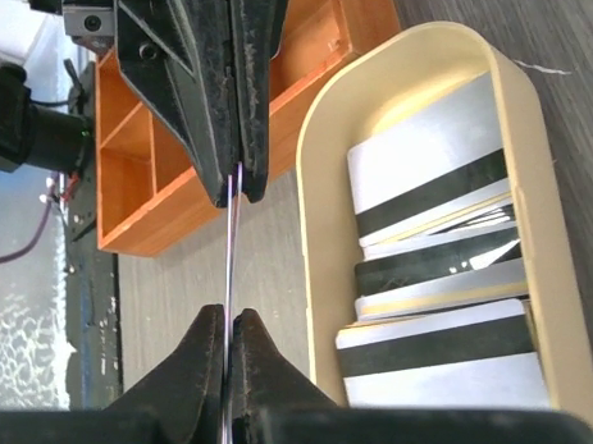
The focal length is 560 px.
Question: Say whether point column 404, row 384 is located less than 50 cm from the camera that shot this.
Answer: Yes

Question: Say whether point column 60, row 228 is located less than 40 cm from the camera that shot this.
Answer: No

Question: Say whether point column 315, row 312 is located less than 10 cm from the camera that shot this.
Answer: No

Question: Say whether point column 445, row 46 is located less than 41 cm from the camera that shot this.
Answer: Yes

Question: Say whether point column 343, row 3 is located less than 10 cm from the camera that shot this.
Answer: No

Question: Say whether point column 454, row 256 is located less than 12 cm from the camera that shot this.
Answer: No

